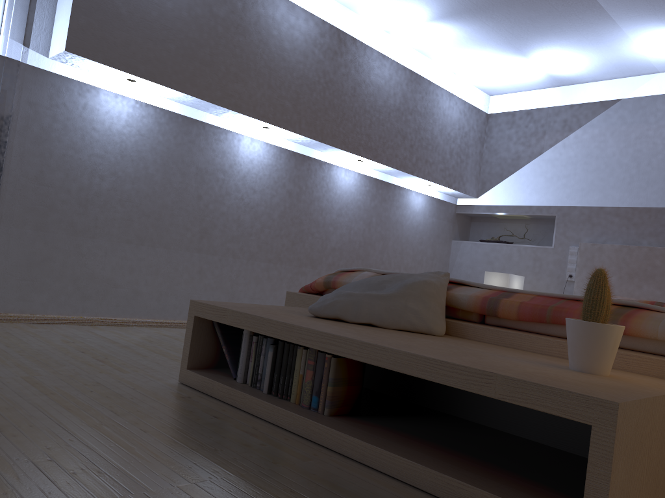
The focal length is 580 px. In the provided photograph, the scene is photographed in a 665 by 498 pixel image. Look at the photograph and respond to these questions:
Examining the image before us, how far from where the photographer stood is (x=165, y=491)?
1137mm

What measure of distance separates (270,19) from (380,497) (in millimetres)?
3187

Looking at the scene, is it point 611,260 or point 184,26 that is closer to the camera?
point 184,26

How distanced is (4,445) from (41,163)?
2.08m

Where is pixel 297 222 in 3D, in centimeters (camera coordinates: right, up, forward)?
(-26, 19, 424)

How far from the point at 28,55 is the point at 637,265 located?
14.0 ft

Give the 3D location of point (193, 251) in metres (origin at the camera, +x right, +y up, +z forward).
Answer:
(-0.88, -0.02, 3.65)

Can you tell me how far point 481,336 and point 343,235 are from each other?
2681 mm

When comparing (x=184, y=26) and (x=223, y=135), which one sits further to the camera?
(x=223, y=135)

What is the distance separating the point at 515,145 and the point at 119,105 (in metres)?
3.57

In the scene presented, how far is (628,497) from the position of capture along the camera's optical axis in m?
1.13

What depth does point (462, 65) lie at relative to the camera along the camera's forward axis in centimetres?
493

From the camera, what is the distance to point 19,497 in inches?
40.4

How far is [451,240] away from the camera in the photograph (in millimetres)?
5670

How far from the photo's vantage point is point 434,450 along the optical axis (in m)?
1.47

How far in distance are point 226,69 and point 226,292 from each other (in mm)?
1427

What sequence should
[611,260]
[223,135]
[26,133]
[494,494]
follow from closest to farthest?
1. [494,494]
2. [26,133]
3. [223,135]
4. [611,260]

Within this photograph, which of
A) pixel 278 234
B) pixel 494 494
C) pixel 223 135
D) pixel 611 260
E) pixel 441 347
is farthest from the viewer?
pixel 611 260

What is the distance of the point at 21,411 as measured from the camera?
1.52 m

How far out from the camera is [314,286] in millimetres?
2708

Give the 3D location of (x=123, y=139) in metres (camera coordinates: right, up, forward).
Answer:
(-1.19, 0.62, 3.28)

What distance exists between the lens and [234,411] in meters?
1.81
